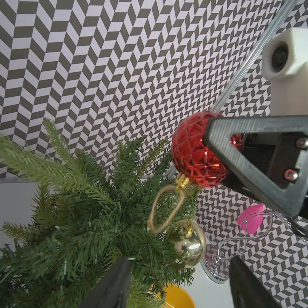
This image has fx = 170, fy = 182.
1. If the gripper were to line up with the red ornament at pixel (194, 155), would it shift left or right?
Right
2. how far ahead along the gripper direction is the red ornament at pixel (194, 155)
1.9 in
3. Looking at the wrist feed, should the fingers be moved up or down to point at the red ornament at pixel (194, 155)?
Up
